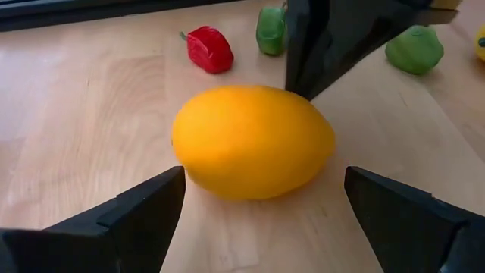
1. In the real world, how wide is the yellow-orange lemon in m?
0.048 meters
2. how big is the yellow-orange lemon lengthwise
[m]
0.071 meters
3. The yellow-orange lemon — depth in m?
0.091 meters
